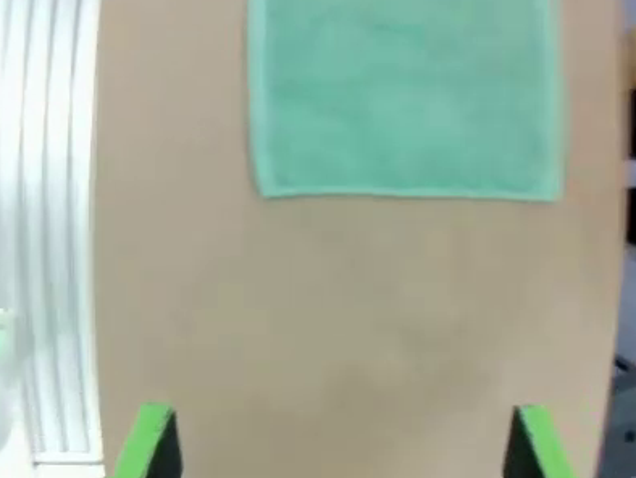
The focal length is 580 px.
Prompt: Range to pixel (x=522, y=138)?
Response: ~60.8 cm

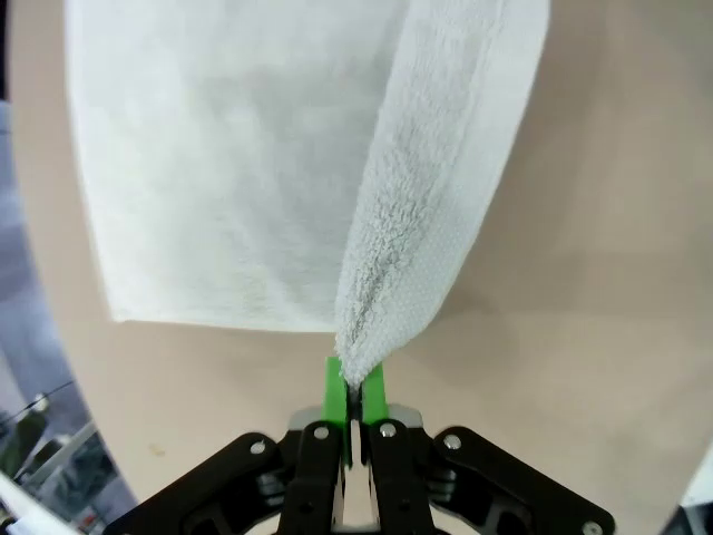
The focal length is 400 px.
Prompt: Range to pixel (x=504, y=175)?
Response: ~18.6 cm

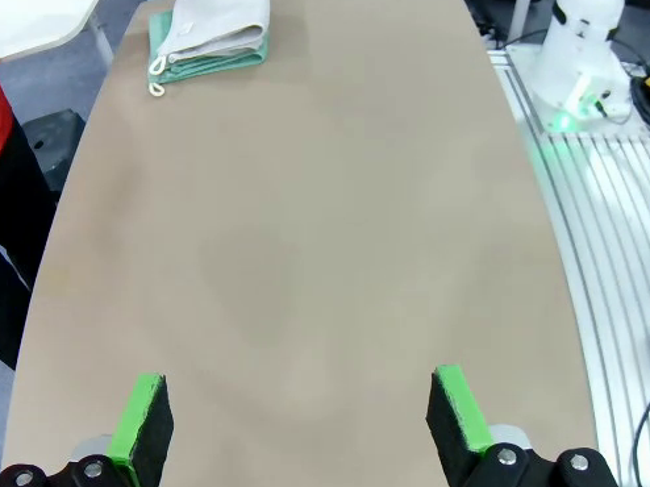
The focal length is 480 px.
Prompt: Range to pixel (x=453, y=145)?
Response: ~56.4 cm

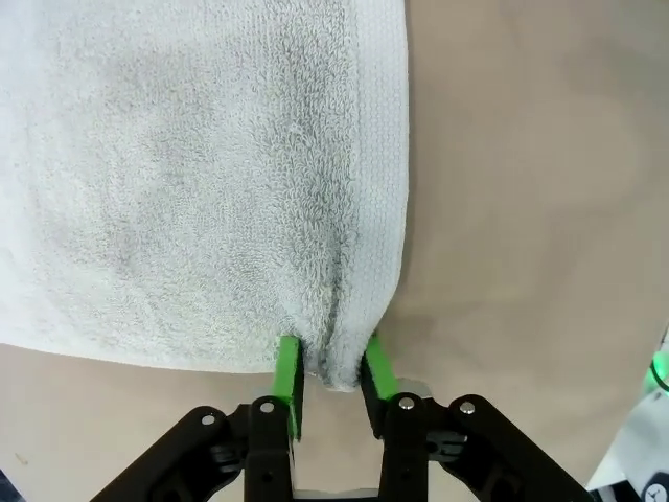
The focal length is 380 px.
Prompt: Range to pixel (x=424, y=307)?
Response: ~14.6 cm

